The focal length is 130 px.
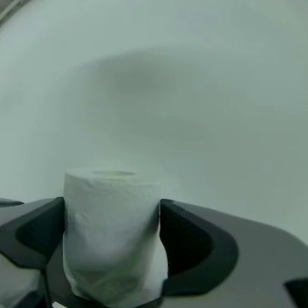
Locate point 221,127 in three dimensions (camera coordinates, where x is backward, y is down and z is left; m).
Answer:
(-0.165, -0.031, -0.087)

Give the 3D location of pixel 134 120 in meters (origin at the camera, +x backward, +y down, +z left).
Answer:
(-0.166, -0.044, 0.025)

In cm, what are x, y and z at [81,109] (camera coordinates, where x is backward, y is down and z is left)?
(-16.8, -6.8, 10.9)

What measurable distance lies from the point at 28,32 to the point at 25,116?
0.401m

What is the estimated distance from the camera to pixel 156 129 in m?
0.166

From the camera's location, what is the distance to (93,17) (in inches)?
7.09

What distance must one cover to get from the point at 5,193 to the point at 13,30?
2.528 feet

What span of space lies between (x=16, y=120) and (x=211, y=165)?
1.222 ft

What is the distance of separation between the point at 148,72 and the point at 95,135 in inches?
4.87

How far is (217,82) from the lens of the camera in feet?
0.551

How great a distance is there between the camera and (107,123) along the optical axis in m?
0.166

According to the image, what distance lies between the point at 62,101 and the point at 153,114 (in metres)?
0.157

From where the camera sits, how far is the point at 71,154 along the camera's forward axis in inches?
6.49

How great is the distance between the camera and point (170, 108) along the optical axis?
0.167m

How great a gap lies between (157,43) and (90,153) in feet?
0.685

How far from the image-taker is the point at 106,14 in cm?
18.0

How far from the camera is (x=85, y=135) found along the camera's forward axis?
0.545ft

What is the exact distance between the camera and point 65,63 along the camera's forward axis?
0.174 meters
